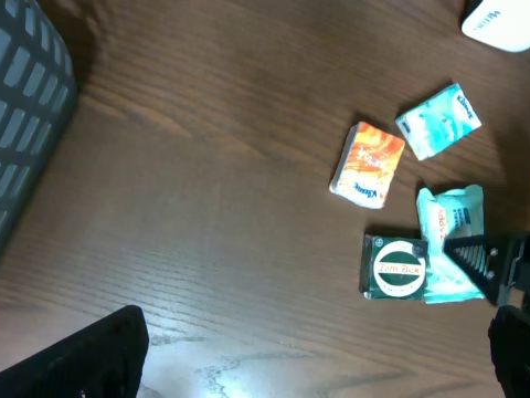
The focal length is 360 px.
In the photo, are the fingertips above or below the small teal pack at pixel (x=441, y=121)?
below
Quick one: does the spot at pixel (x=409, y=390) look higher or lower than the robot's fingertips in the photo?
lower
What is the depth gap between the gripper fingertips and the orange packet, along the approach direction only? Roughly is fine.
~26 cm
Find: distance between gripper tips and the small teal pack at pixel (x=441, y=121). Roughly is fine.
~32 cm
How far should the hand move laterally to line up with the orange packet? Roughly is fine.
6 cm right
